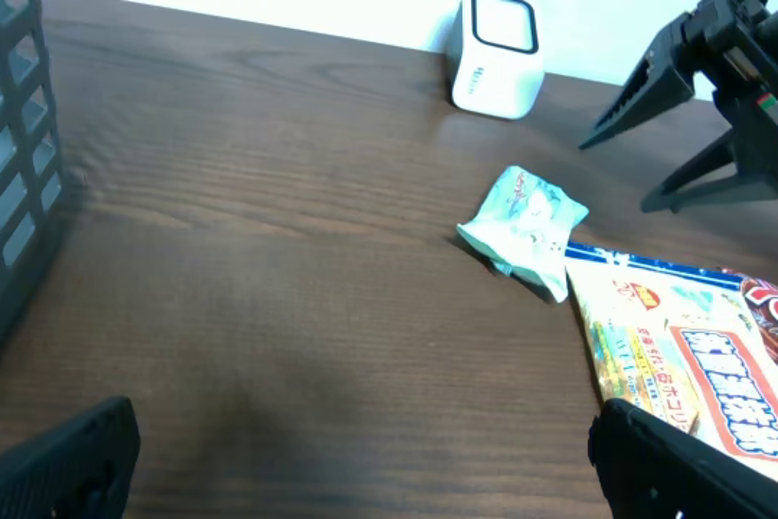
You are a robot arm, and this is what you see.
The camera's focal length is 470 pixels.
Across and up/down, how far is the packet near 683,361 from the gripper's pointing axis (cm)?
18.6 centimeters right; 9.6 centimeters down
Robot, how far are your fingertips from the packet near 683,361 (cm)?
25.3 centimeters
